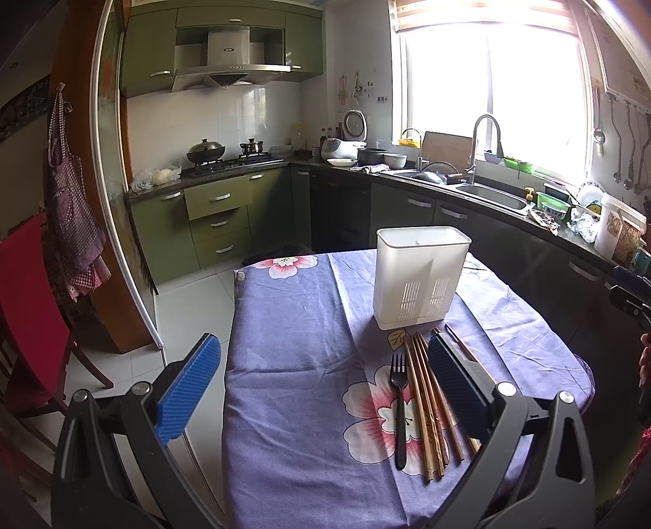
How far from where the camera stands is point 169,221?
1.481 meters

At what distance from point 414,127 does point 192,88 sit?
6.189 ft

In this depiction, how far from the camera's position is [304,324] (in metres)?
0.418

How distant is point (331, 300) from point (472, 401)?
410 mm

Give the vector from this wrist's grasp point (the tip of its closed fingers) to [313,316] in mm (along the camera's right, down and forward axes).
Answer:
(-16, 54, 305)

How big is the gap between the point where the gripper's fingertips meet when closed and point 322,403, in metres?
0.210

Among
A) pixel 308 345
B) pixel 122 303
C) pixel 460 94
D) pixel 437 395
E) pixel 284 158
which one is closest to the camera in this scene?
pixel 437 395

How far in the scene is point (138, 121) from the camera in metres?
1.375

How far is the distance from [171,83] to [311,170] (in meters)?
1.379

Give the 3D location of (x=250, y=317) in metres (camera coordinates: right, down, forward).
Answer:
(-0.132, 0.092, 0.435)

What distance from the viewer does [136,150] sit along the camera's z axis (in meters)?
1.477

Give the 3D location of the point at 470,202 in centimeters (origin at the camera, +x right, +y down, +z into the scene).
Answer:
(58.6, -25.4, 85.4)

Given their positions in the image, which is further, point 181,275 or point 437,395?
point 181,275

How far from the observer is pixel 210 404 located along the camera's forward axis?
941 millimetres

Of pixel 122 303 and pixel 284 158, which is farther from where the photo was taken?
pixel 284 158

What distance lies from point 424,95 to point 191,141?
1.931m

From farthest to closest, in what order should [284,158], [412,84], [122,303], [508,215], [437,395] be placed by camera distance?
[284,158] → [412,84] → [122,303] → [508,215] → [437,395]

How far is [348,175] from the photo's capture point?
4.561 feet

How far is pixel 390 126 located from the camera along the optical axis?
1.621 m

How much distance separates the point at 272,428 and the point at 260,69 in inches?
83.82

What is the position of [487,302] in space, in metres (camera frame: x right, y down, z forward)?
(0.342, 0.076, 0.438)

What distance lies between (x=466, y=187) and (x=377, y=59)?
1266mm

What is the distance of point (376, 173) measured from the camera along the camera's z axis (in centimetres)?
128.3

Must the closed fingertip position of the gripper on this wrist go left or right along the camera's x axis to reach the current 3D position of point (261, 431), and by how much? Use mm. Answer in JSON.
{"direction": "left", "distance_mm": 74}

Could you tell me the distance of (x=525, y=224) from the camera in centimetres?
68.1

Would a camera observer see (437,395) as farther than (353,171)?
No

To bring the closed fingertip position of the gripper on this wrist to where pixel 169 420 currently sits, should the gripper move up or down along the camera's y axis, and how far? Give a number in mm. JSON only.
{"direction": "down", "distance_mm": 19}
